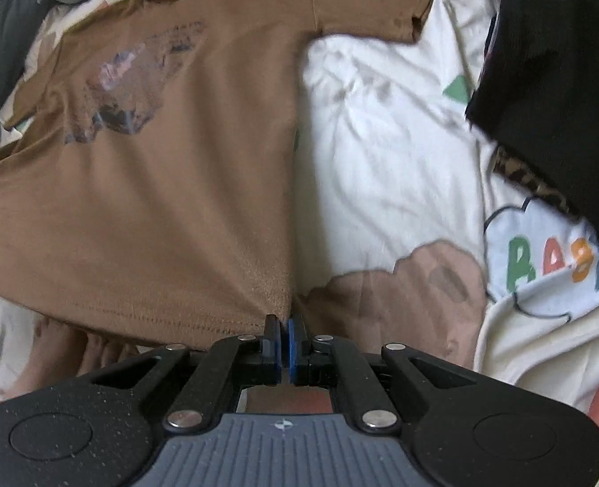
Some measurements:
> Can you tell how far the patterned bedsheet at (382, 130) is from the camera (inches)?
Looks like 11.2 in.
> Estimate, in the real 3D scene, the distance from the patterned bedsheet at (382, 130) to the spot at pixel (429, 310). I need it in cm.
Straight line: 16.4 cm.
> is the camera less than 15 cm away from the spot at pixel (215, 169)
nope
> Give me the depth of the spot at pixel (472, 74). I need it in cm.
Its depth is about 29.2 cm.
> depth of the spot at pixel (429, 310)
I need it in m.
It's 0.226 m away.
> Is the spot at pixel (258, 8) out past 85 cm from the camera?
nope
